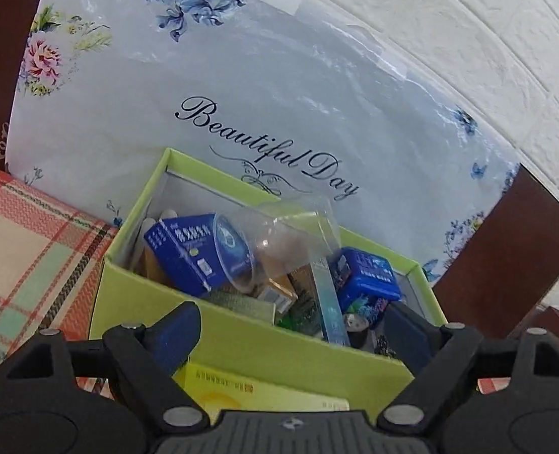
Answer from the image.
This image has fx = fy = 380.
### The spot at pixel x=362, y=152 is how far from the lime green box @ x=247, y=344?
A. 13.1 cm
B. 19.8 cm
B.

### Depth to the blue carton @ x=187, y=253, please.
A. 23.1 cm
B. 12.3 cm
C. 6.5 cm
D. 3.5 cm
A.

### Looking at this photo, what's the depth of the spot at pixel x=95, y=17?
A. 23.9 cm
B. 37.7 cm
A.

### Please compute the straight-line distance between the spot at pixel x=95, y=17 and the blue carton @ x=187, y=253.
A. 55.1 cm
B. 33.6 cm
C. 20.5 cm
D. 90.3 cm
C.

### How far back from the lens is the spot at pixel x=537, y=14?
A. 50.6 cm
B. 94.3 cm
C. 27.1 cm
C.

